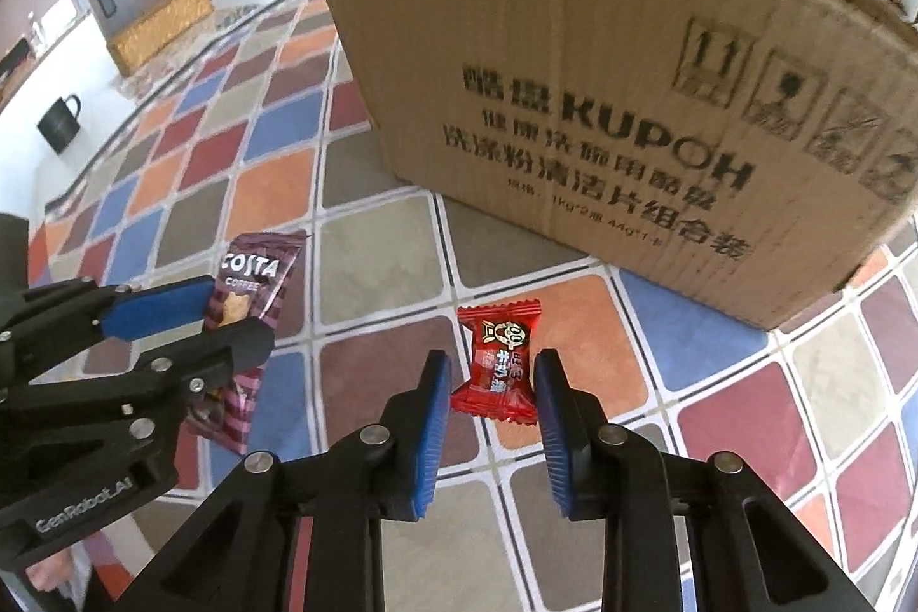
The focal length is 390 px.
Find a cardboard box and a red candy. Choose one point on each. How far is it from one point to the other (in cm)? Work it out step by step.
Cardboard box: pixel (614, 72), depth ≈ 9.9 cm
Red candy: pixel (501, 365), depth ≈ 11.1 cm
Difference in the image plane ≈ 9.0 cm
Depth difference = 11.1 − 9.9 = 1.2 cm
Distance = √(difference in the image plane² + depth difference²) = √(9.0² + 1.2²) = 9.1 cm
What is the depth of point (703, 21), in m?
0.072
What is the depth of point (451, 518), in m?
0.131
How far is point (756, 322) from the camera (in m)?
0.153
